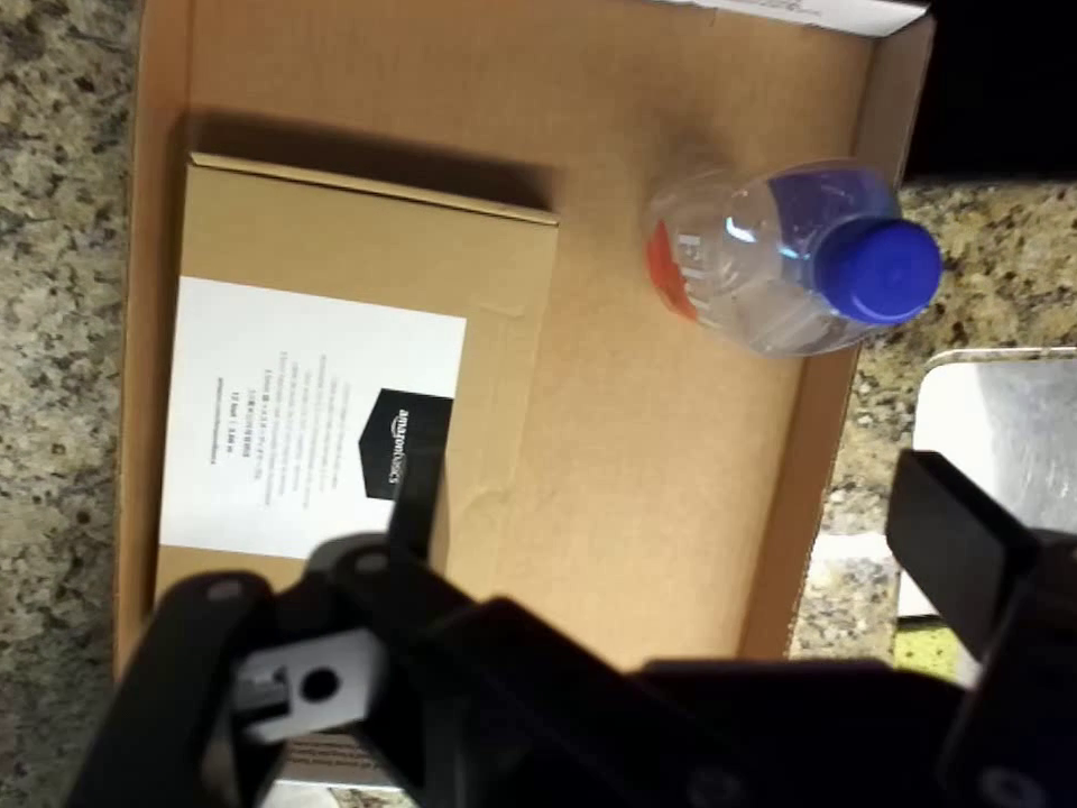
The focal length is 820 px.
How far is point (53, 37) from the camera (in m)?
0.36
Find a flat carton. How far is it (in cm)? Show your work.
Pixel: (338, 392)
Opposite edges: (173, 373), (527, 402)
Apparent span = √((527 − 173)² + (402 − 373)²) = 355 px
True span ≈ 16.1 cm
Depth = focal length × true span / apparent span = 820 × 16.1 / 355 = 37.2 cm
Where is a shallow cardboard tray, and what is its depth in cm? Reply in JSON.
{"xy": [644, 528], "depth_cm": 43.7}
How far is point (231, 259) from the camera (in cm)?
36.1
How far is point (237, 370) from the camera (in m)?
0.37
